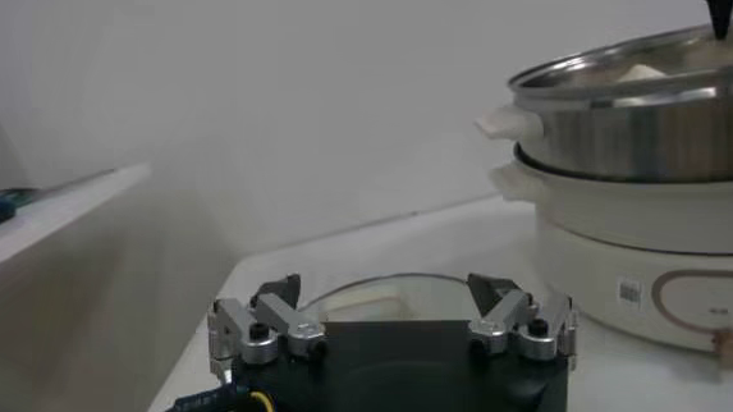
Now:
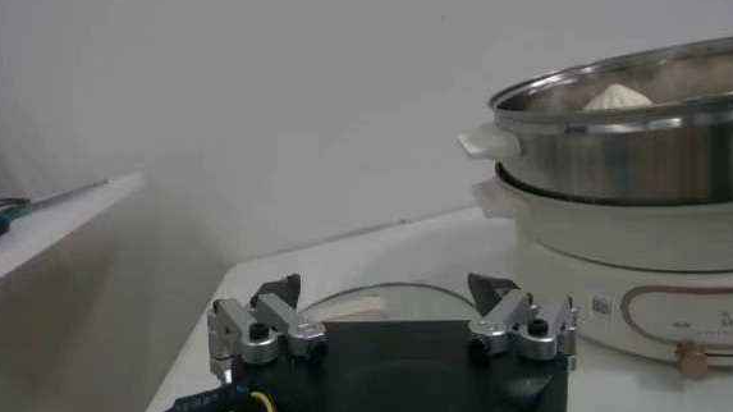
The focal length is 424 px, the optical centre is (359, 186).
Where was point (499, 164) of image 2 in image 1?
[518, 146]
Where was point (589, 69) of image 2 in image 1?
[612, 51]
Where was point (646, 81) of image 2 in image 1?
[674, 62]
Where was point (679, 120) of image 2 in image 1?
[715, 90]
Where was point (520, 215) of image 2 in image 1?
[540, 198]
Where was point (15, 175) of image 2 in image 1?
[25, 167]
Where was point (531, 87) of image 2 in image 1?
[551, 70]
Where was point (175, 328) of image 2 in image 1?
[184, 321]
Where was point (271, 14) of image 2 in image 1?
[281, 1]
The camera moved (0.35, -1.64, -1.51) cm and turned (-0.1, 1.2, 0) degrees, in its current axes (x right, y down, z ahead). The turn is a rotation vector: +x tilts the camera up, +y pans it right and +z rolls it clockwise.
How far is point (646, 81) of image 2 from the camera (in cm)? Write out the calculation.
Match in image 1: (674, 62)
Lens distortion: small
Corrected for the turn = (674, 62) rotated by (0.1, -1.2, 0) degrees = (661, 63)
Shift in y = 63 - 81 = -18 px
Pixels from centre = 63 - 186 = -123 px
Depth = (focal length × move down - pixels from centre × move ahead) / shift = (424 × (-1.64) - (-123) × (-1.51)) / (-18) = (-695.36 - 185.73) / (-18) = -881.09 / (-18) = 48.9 cm
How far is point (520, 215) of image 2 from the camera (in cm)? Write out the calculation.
Match in image 1: (540, 198)
Lens distortion: small
Corrected for the turn = (540, 198) rotated by (0.1, -1.2, 0) degrees = (530, 197)
Shift in y = 197 - 215 = -18 px
Pixels from centre = 197 - 186 = 11 px
Depth = (focal length × move down - pixels from centre × move ahead) / shift = (424 × (-1.64) - 11 × (-1.51)) / (-18) = (-695.36 - (-16.61)) / (-18) = -678.75 / (-18) = 37.7 cm
